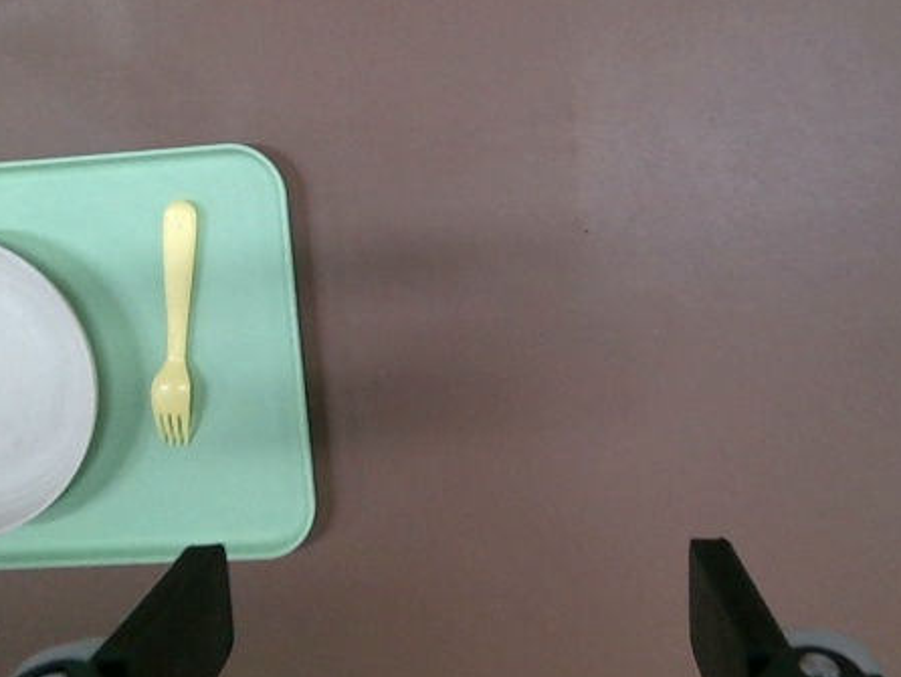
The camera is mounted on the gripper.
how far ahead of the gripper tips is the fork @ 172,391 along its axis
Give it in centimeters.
33.4 cm.

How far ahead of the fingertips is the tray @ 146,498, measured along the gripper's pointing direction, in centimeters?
33.6 cm.

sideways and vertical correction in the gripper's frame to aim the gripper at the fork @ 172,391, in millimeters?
Left by 204 mm and down by 58 mm.

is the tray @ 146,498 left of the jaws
Yes.

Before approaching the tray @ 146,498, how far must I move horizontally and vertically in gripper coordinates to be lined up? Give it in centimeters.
Left by 22.6 cm and down by 13.1 cm.

